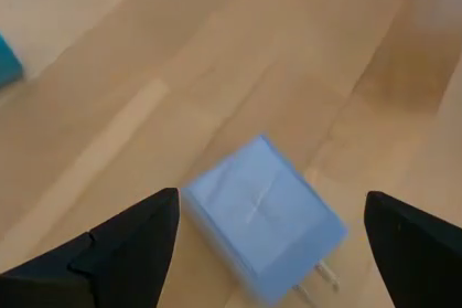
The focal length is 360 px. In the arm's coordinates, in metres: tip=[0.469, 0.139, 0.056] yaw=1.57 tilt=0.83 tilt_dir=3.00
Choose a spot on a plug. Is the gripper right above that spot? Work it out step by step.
Plug: at (265, 215)
Spot straight below the gripper: (252, 228)
Error right in the image ≈ 0.005 m
Error up in the image ≈ 0.005 m
Image right, in the arm's axes = (cos(yaw), sin(yaw)) = (cos(1.57), sin(1.57)) = (0.001, 1.000)
Image up, in the arm's axes = (-sin(yaw), cos(yaw)) = (-1.000, 0.001)
Move = error right × image right + error up × image up = 0.005 × (0.001, 1.000) + 0.005 × (-1.000, 0.001) = (-0.005, 0.005) m
New position = tip + move = (0.469, 0.139) + (-0.005, 0.005) = (0.464, 0.144) m
Length of the move = √((-0.005)² + 0.005²) = 0.007 m
Lined up (within 0.02 m)? 0.007 < 0.02, so yes
